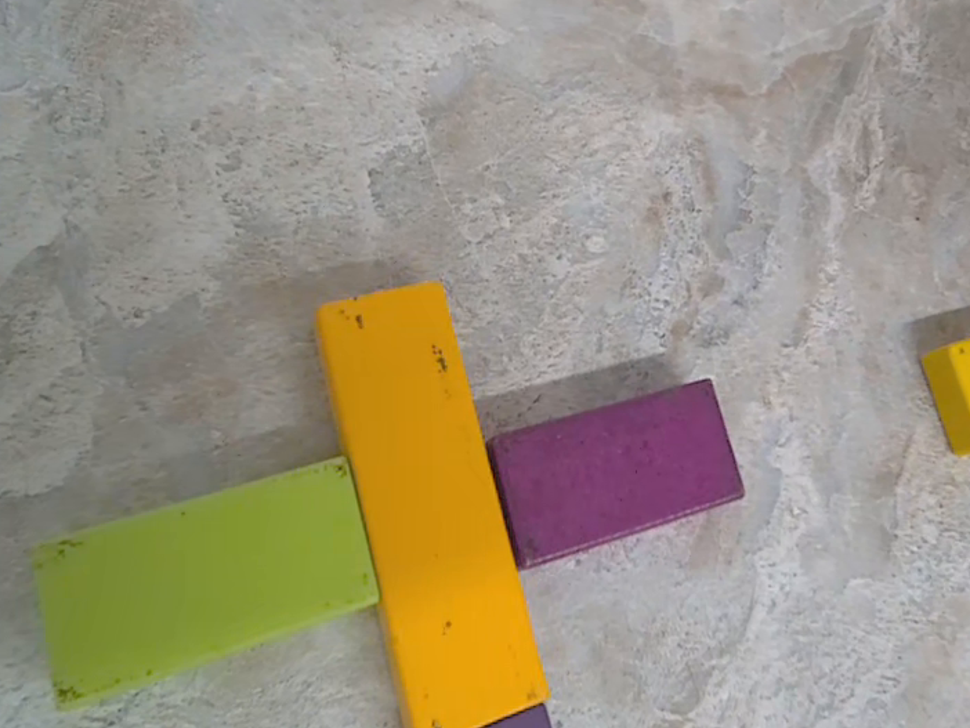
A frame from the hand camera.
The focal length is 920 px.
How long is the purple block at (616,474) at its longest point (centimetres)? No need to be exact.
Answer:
The maximum extent of the purple block at (616,474) is roughly 6 centimetres.
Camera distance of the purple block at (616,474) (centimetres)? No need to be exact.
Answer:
The depth of the purple block at (616,474) is 21 centimetres.
